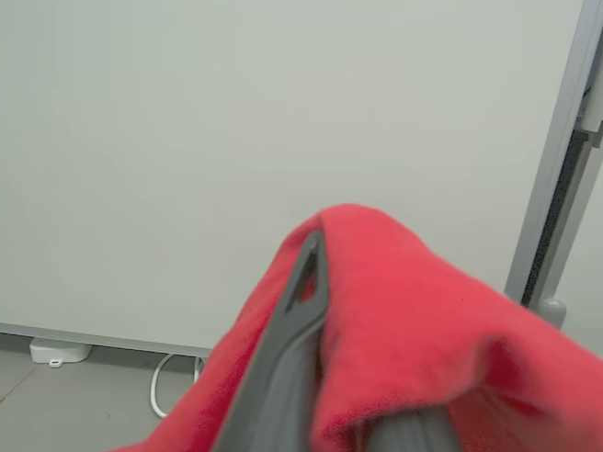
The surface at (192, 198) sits 64 centimeters from the camera.
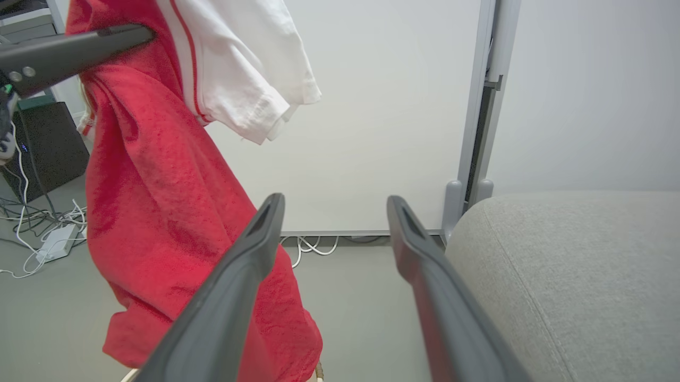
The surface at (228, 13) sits 15 centimeters from the camera.
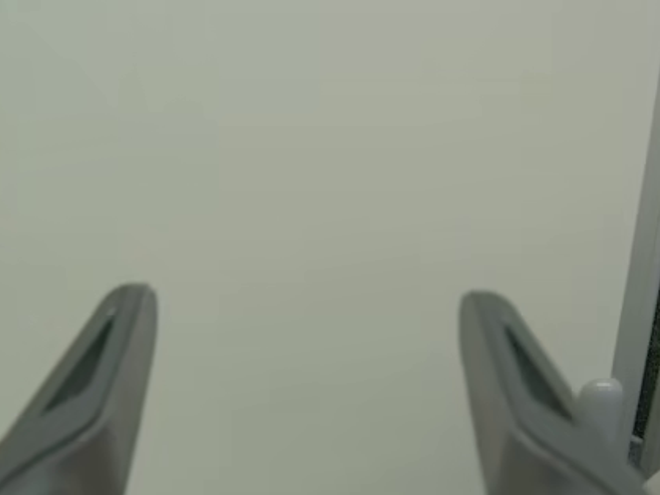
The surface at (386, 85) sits 62 centimeters from the camera.
